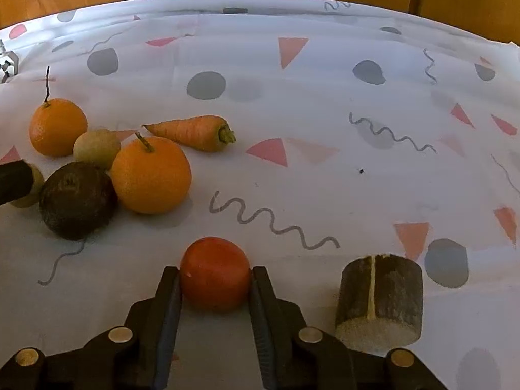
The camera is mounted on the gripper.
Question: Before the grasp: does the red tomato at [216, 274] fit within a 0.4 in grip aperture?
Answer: no

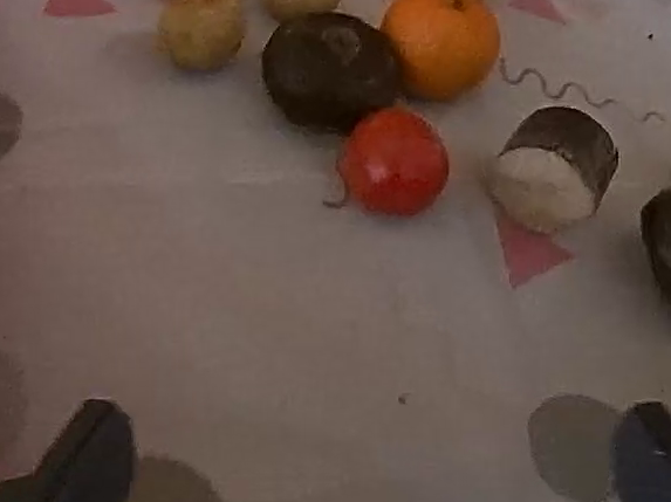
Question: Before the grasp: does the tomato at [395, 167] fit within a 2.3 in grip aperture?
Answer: yes

